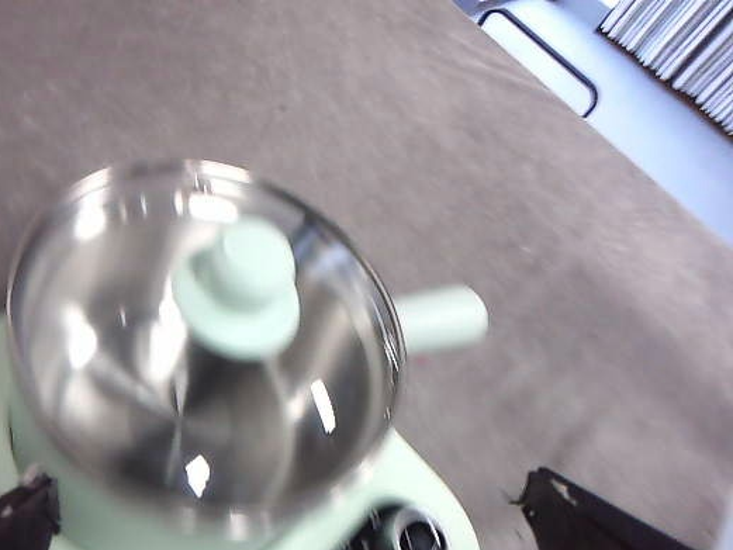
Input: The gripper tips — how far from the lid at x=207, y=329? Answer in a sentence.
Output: The lid at x=207, y=329 is located 11.3 centimeters from the end effector's fingertips.
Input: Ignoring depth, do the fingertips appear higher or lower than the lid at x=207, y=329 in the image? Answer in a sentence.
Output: In the image, the fingertips appear lower than the lid at x=207, y=329.
